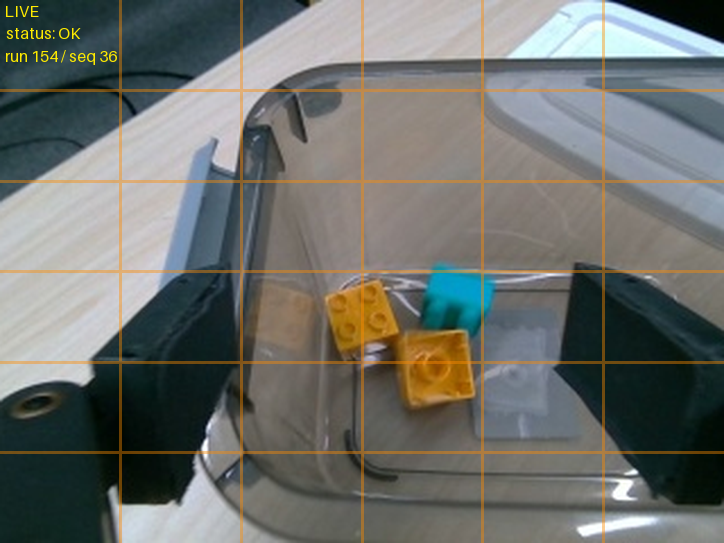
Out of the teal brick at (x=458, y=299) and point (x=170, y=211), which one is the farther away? point (x=170, y=211)
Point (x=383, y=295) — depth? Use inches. 10.1
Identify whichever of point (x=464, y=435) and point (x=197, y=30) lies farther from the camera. point (x=197, y=30)
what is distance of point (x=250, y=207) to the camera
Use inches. 6.4
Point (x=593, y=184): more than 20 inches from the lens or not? nope
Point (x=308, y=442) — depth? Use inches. 8.9
